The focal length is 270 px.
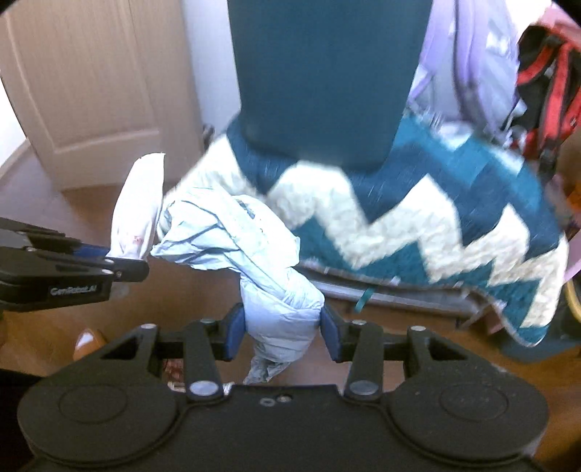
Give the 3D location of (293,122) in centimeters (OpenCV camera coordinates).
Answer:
(0.8, -13.8, 27.8)

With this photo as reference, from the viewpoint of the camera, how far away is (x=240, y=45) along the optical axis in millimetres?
219

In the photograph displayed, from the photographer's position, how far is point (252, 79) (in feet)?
0.820

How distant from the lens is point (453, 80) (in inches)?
14.53

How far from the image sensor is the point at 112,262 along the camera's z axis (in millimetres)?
162

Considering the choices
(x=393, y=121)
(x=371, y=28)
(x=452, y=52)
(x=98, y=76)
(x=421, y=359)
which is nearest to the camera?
(x=421, y=359)

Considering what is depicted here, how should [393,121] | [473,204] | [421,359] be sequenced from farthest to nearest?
[473,204], [393,121], [421,359]

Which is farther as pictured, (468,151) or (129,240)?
(468,151)

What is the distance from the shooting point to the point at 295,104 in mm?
258

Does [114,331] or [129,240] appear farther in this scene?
[114,331]

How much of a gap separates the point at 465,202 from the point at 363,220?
0.144 metres

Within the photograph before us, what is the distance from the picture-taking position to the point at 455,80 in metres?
0.366

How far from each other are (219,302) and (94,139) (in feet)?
2.355

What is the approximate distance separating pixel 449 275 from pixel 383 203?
18.5 cm

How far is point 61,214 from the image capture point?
810 millimetres

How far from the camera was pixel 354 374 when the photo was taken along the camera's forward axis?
6.3cm

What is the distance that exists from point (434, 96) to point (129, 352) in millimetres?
575

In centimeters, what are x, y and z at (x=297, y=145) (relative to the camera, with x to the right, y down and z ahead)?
(1.3, -12.0, 30.4)

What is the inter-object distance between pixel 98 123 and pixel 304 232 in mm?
797

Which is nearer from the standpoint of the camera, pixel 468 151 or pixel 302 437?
pixel 302 437

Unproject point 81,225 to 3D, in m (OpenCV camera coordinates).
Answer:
(-0.746, -0.080, 0.776)

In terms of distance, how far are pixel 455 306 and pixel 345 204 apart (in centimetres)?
39.3

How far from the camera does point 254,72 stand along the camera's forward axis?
23.9 centimetres
